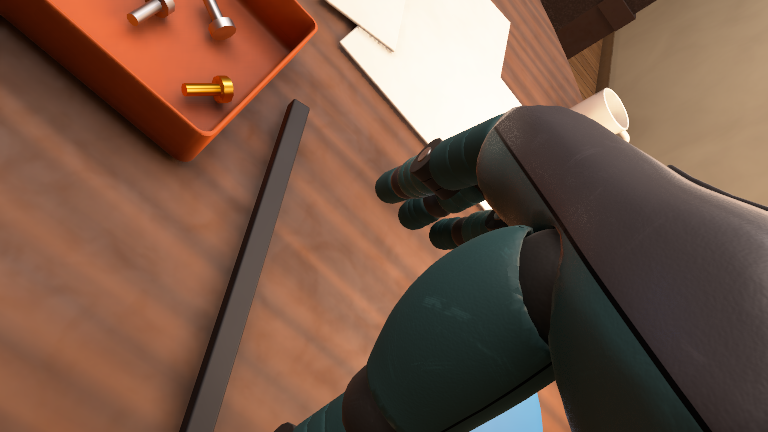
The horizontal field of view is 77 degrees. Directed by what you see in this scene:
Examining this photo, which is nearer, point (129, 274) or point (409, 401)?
point (409, 401)

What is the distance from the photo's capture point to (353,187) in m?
0.475

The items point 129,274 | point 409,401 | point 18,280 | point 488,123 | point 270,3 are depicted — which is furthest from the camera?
point 270,3

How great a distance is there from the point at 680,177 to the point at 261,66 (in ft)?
1.380

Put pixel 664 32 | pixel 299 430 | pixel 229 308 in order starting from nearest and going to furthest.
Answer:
pixel 299 430 < pixel 229 308 < pixel 664 32

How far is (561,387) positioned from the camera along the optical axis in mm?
72

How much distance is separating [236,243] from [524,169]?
312 mm

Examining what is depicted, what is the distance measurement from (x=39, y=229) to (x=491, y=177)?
300mm

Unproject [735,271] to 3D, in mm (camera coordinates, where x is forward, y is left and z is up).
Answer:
(56, -41, -6)

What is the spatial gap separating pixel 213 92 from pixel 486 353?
364mm

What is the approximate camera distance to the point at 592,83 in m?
3.257

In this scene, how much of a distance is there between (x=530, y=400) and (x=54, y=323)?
17.65 inches

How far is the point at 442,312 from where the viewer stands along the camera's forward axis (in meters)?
0.085

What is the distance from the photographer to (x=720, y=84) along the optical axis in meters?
2.378

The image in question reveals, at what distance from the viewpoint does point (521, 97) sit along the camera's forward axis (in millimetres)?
774

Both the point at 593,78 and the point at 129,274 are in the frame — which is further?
the point at 593,78

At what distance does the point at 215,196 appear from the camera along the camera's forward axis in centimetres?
37.8

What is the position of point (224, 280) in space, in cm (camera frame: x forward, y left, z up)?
(36.0, 11.9, -4.8)

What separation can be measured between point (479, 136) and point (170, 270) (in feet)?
0.896

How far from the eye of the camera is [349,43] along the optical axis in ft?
1.750

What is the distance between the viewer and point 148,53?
14.91 inches

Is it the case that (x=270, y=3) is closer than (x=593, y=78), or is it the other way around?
(x=270, y=3)

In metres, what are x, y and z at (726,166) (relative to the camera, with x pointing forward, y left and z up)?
(1.998, -1.413, 0.204)
